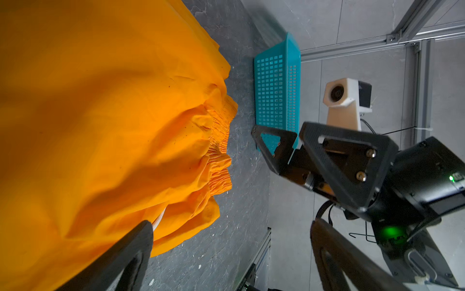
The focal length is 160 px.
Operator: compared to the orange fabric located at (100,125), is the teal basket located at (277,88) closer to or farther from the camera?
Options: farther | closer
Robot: farther
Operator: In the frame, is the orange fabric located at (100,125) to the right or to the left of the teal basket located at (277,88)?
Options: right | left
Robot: left
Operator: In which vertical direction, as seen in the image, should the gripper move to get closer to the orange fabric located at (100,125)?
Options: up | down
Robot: up
